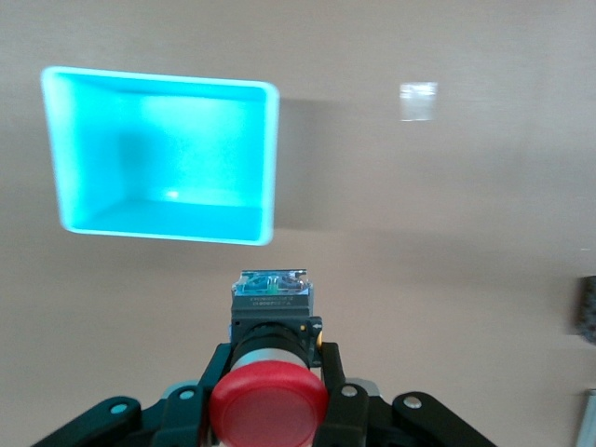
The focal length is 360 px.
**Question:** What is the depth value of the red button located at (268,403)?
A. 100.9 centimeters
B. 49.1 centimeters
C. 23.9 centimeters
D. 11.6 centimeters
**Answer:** D

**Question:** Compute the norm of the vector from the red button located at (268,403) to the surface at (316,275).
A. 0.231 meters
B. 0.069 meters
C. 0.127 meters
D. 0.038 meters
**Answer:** A

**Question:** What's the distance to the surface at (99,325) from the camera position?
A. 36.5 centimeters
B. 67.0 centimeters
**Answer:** A

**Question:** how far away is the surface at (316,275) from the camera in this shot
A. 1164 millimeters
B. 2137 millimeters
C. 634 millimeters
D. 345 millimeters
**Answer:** D

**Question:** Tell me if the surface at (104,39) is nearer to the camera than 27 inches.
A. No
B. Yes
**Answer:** B

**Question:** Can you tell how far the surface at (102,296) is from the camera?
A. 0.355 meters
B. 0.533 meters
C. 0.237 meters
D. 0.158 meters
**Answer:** A

